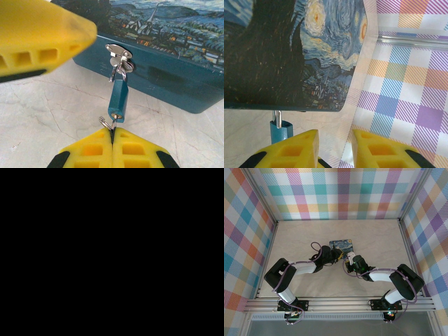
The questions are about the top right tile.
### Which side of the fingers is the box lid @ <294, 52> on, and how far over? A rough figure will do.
2 centimeters left, approximately.

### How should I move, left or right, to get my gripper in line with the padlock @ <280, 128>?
Pretty sure it's left.

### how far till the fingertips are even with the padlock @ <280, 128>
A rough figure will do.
It's 2 centimeters.

